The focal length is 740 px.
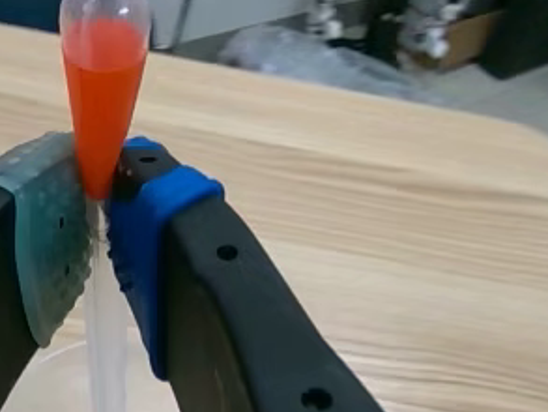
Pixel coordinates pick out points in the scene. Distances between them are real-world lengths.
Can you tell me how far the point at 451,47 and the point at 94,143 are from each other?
73.93 inches

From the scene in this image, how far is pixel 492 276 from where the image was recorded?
1.326 feet

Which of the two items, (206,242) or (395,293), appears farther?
(395,293)

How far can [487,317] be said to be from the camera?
38.2 cm

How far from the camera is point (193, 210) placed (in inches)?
3.38

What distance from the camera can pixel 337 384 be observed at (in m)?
0.061

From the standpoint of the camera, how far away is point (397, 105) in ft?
1.620

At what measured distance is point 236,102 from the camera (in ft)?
1.505

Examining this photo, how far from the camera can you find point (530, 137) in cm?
50.2

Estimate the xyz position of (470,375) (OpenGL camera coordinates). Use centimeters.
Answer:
(8.8, -7.6, -35.4)

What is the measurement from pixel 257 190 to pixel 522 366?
0.508 feet

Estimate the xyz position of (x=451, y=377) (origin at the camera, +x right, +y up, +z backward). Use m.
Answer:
(0.079, -0.077, -0.352)

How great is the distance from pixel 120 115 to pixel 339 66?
155.8cm

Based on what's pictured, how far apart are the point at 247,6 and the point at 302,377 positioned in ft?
5.608

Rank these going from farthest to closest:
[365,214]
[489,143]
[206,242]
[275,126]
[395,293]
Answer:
[489,143] → [275,126] → [365,214] → [395,293] → [206,242]

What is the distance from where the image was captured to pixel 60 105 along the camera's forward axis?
0.418 meters

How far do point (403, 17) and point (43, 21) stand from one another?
101.1 centimetres

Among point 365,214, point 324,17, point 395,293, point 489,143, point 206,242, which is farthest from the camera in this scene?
point 324,17

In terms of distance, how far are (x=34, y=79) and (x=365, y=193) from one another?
8.20 inches

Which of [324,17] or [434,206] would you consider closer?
[434,206]

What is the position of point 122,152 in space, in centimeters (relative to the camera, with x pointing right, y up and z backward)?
(-2.1, 0.7, -9.8)

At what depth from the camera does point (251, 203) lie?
398 mm

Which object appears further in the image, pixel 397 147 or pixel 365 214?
pixel 397 147
